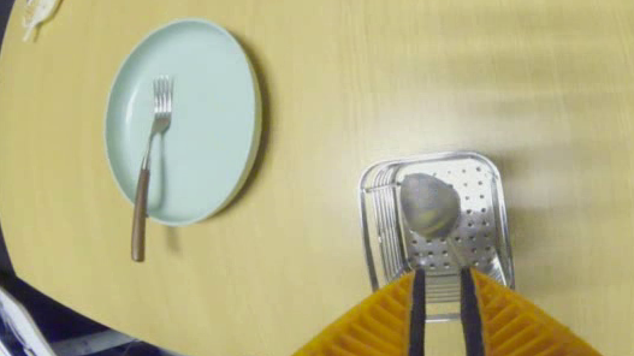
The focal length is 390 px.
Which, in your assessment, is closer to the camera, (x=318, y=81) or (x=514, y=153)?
(x=514, y=153)

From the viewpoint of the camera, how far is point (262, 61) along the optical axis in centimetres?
34.0

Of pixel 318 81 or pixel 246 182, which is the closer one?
pixel 318 81

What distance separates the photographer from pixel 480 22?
0.870ft

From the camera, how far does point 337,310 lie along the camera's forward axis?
328 millimetres

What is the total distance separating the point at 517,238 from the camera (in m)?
0.264

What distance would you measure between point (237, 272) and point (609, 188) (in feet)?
1.095

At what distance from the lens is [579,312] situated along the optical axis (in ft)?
0.816

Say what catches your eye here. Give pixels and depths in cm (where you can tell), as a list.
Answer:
- pale wooden table [415, 29]: 28.7 cm
- metal spoon [431, 207]
- brown handle [140, 218]: 34.1 cm
- round pale-green plate [211, 114]: 35.5 cm
- perforated steel cutlery holder [486, 199]: 26.6 cm

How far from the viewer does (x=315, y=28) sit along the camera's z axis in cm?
32.1

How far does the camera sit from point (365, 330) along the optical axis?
10.9 cm

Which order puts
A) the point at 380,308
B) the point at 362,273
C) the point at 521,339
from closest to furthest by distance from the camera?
the point at 521,339 → the point at 380,308 → the point at 362,273

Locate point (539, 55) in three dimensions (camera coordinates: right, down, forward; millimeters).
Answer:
(169, -107, 249)

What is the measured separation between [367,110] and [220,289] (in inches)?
9.69

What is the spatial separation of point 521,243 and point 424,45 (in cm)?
19.8

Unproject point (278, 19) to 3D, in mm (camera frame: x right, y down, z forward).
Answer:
(-44, -163, 335)

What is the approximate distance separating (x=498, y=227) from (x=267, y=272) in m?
0.206

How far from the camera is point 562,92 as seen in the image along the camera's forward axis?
245 millimetres
